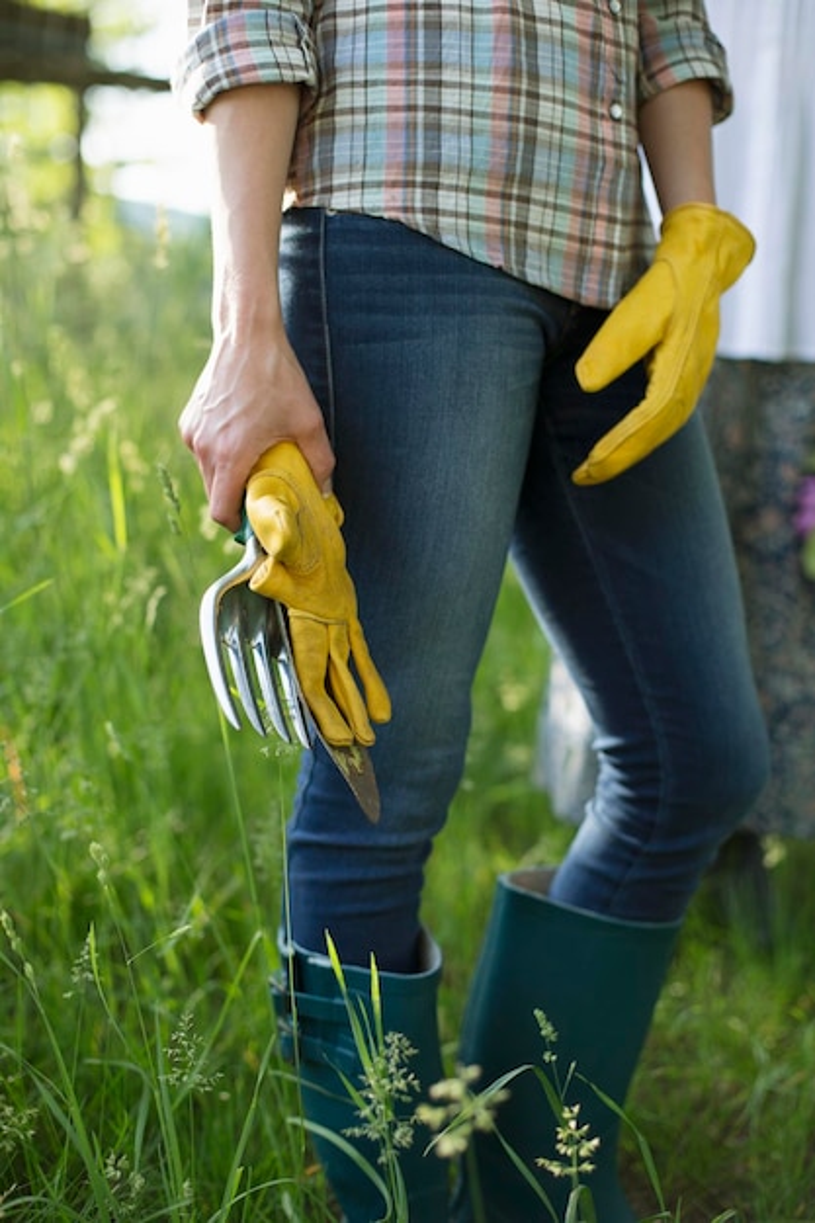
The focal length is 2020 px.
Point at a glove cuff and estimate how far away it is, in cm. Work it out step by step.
Pixel: (710, 237)
Edge pixels: (665, 213), (749, 260)
Span in the image = sqrt((749 - 665)^2 + (260 - 213)^2) = 96 px
Actual span: about 6.6 cm
Depth = focal length * actual span / span in the image = 2020 * 6.6 / 96 = 138.9 cm
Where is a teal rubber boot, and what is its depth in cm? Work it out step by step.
Pixel: (341, 1057)
Edge pixels: (325, 956), (411, 1222)
Span in the image = sqrt((411 - 325)^2 + (1222 - 956)^2) = 280 px
Actual span: about 18.3 cm
Depth = focal length * actual span / span in the image = 2020 * 18.3 / 280 = 132.0 cm
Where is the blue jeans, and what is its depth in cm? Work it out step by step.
Pixel: (440, 561)
Edge pixels: (417, 233), (604, 913)
Span in the image = sqrt((604 - 417)^2 + (913 - 233)^2) = 705 px
Actual span: about 45.1 cm
Depth = focal length * actual span / span in the image = 2020 * 45.1 / 705 = 129.2 cm
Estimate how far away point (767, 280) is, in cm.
186.4
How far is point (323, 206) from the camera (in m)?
1.261
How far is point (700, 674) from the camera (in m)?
1.396
